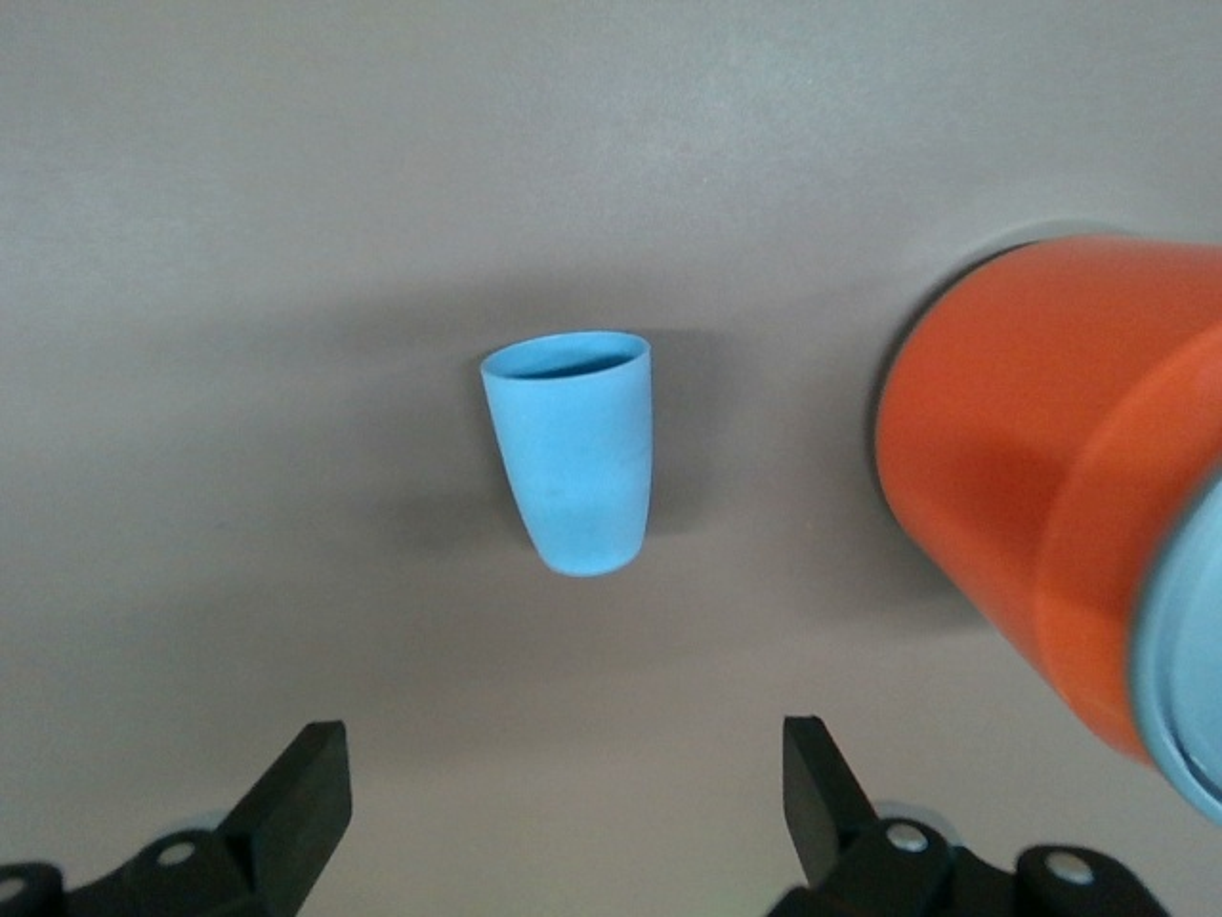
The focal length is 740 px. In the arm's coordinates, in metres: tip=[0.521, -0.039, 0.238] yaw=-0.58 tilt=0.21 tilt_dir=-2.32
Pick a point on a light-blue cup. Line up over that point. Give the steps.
Light-blue cup: at (569, 402)
Where the gripper would land: (600, 474)
Gap right in the picture ~ -0.012 m
Gap up in the picture ~ 0.034 m
Picture right, in the arm's axes = (cos(yaw), sin(yaw)) = (cos(-0.58), sin(-0.58)) = (0.836, -0.548)
Picture up, in the arm's axes = (-sin(yaw), cos(yaw)) = (0.548, 0.836)
Move = gap right * picture right + gap up * picture up = -0.012 * (0.836, -0.548) + 0.034 * (0.548, 0.836) = (0.009, 0.035) m
Goal = tip + move = (0.521, -0.039) + (0.009, 0.035) = (0.530, -0.004) m
Distance to move = sqrt(0.009**2 + 0.035**2) = 0.036 m
Lined up to begin with (within 0.02 m)? 0.036 >= 0.02, so no
